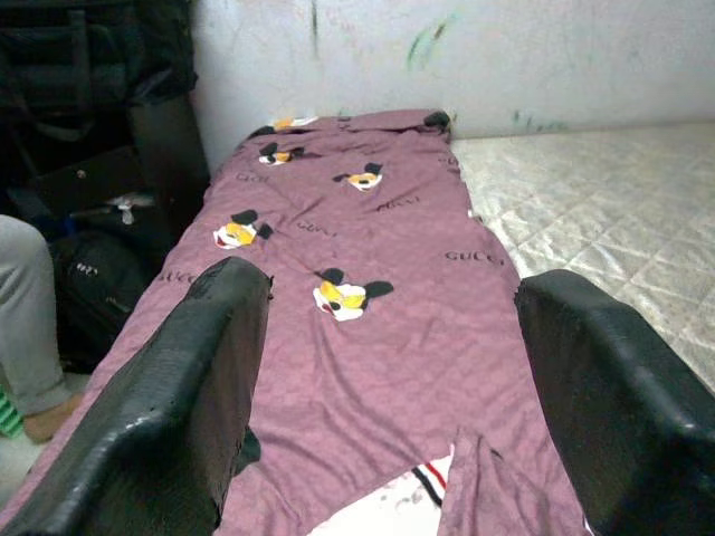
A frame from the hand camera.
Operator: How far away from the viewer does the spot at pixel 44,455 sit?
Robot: Around 538mm.
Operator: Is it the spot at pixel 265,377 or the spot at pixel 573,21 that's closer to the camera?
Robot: The spot at pixel 265,377.
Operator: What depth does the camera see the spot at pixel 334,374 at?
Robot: Around 583mm.
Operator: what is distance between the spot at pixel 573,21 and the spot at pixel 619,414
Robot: Around 1494mm.
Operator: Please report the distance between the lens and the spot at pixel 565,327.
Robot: Around 80mm.
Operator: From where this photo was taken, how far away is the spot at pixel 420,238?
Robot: Around 853mm.
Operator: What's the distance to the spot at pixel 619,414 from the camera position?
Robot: Around 65mm.
